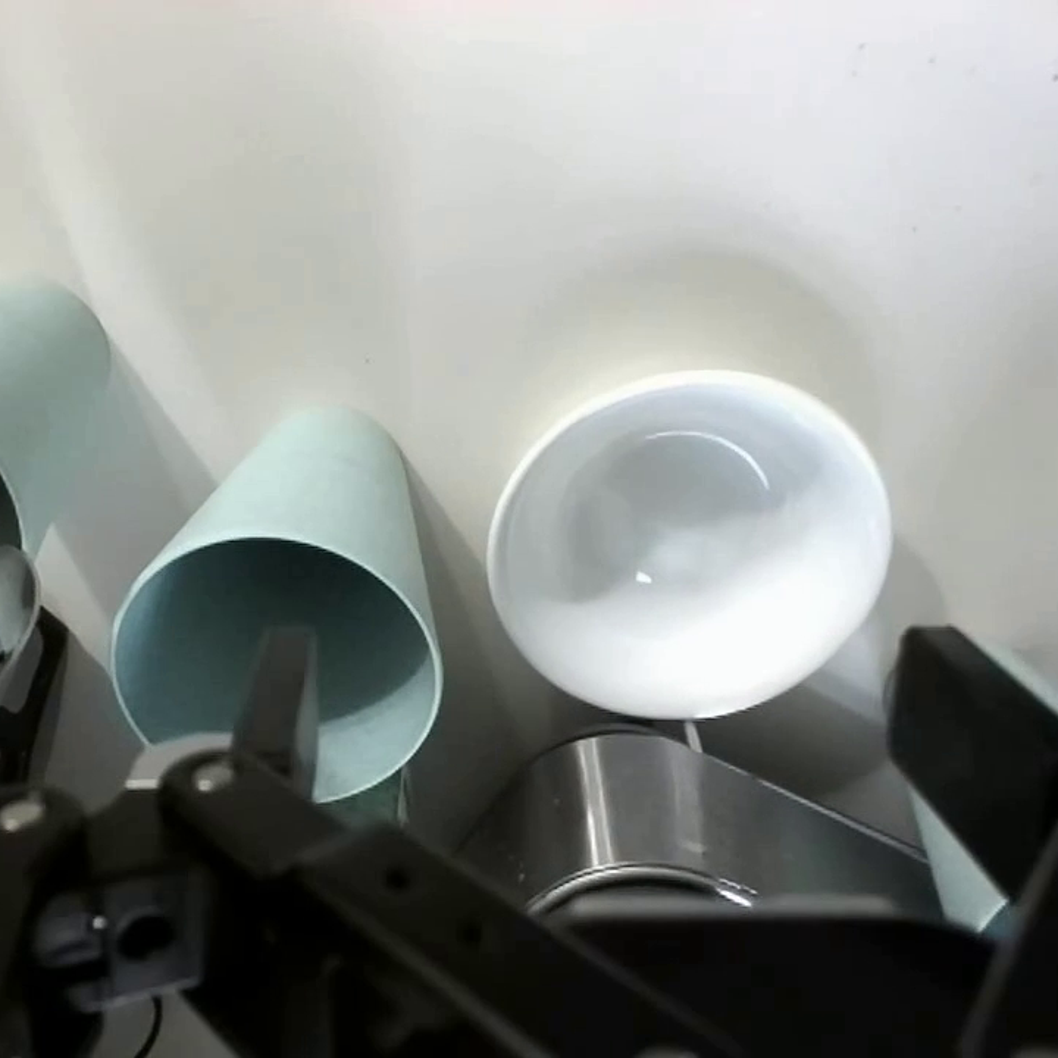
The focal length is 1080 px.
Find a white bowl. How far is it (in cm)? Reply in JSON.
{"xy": [691, 553], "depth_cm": 40.0}
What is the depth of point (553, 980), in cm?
7.7
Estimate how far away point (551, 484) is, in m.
0.375
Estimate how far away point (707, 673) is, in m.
0.400
